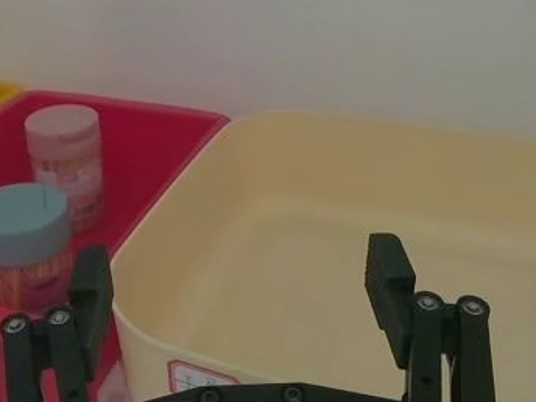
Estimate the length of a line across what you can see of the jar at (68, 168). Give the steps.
Physical span ≈ 4.4 cm
Opposite edges: (33, 173), (99, 165)
Apparent span = √((99 - 33)² + (173 - 165)²) = 66 px
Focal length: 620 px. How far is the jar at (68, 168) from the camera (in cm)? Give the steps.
Distance from the camera = focal length · physical span / apparent span = 620 · 4.4 / 66 = 41.3 cm
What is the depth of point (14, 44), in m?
0.572
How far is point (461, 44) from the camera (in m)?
0.443
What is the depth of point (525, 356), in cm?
33.0
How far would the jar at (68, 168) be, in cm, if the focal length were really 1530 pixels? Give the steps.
Distance from the camera = focal length · physical span / apparent span = 1530 · 4.4 / 66 = 102.0 cm
